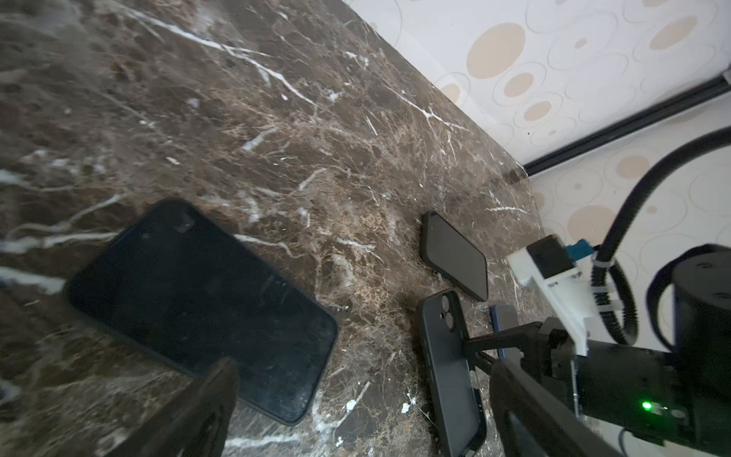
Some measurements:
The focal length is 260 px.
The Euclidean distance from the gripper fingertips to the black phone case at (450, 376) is 218 mm.
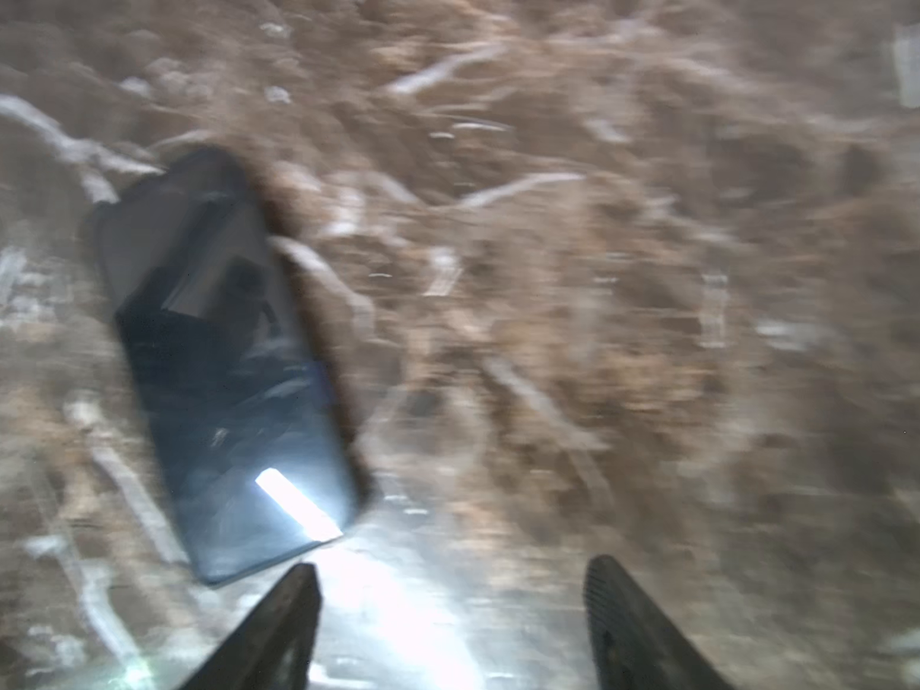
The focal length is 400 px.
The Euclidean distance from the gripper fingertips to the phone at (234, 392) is 106 mm.
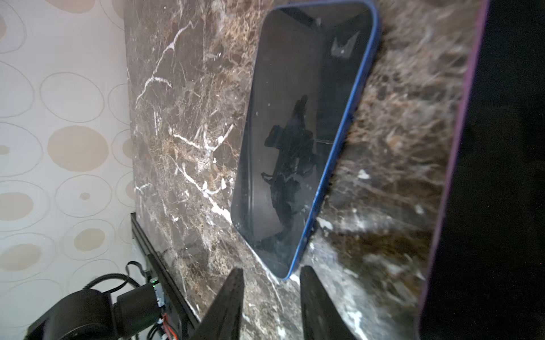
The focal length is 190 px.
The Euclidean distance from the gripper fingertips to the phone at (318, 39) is 112 mm.
